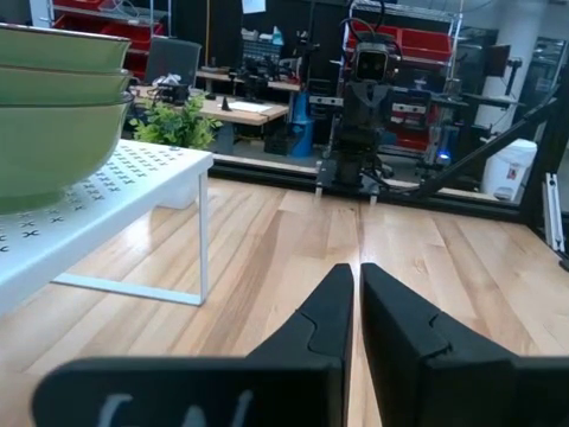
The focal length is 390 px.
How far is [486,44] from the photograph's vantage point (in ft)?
10.94

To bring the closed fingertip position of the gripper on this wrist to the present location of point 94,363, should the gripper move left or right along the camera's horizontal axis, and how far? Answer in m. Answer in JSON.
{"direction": "left", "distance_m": 0.039}

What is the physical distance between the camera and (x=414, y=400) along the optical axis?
6.1cm

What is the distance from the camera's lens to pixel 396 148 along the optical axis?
396.0 cm

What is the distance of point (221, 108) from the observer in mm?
2113

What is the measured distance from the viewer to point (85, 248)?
188mm

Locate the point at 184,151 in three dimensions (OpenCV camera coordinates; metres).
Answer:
(-0.086, -0.054, 0.344)

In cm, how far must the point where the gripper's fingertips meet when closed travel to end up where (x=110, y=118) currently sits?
14.9

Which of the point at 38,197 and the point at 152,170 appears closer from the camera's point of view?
the point at 38,197

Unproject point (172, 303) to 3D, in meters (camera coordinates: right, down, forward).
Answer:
(-0.110, 0.089, 0.393)

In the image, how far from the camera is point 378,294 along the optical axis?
82 millimetres

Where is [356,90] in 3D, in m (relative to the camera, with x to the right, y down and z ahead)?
(0.106, -0.179, 0.555)

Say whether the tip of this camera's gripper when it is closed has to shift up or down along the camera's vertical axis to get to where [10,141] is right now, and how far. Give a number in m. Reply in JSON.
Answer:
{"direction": "up", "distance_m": 0.049}

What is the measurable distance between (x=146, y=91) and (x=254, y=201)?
5.864ft

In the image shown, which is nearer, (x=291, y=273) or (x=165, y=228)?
(x=291, y=273)

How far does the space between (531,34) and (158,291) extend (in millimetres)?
4030

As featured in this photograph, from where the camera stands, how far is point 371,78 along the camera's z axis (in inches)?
22.51

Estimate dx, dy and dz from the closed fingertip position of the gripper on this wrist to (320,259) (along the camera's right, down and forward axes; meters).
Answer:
(0.028, 0.040, 0.398)

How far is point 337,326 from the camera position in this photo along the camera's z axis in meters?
0.07

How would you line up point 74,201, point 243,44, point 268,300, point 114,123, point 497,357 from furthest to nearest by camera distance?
point 243,44, point 268,300, point 74,201, point 114,123, point 497,357

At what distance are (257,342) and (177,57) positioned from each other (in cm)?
304.1

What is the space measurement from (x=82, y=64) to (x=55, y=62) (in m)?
0.01

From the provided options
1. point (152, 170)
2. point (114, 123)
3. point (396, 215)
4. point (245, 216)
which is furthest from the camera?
point (396, 215)

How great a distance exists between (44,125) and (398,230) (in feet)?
1.78

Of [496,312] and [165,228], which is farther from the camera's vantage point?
[165,228]

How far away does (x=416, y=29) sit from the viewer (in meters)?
3.34

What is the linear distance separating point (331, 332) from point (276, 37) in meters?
3.78
